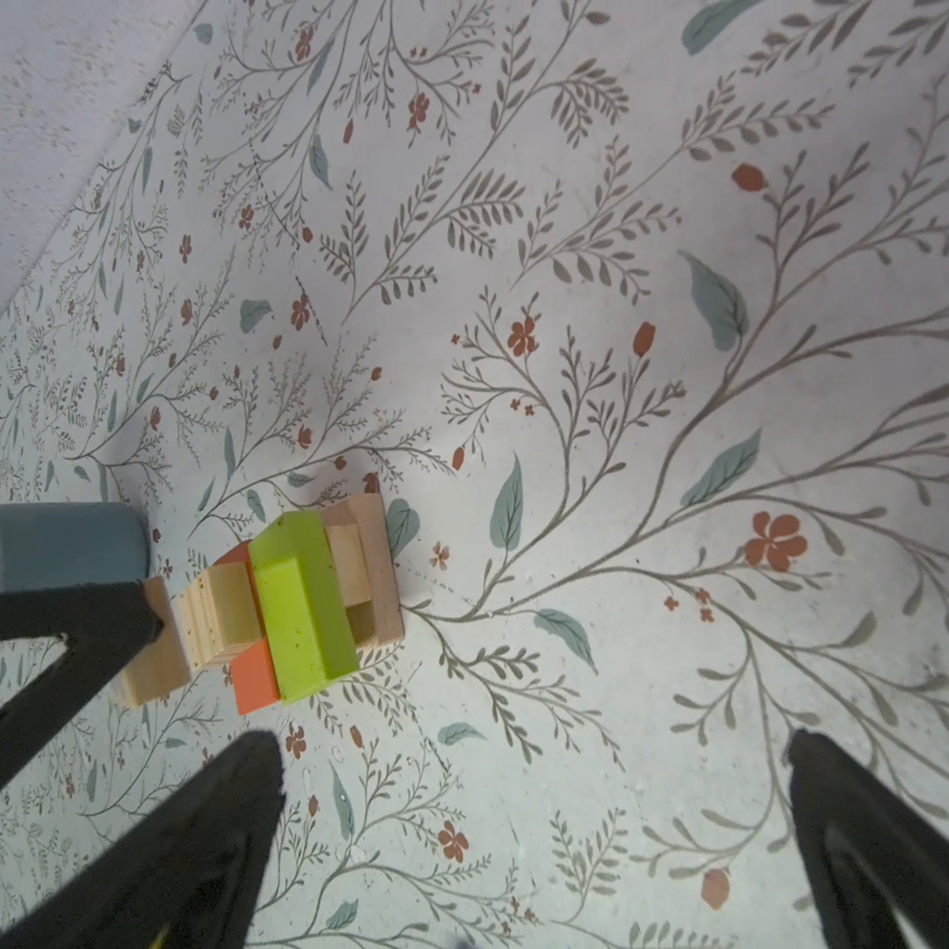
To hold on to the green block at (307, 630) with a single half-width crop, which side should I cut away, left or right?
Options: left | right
right

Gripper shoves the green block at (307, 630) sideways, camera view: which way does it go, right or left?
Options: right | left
left

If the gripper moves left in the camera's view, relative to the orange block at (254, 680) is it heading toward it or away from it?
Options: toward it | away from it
toward it

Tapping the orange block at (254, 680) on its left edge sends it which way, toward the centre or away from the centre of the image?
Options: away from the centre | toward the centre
toward the centre

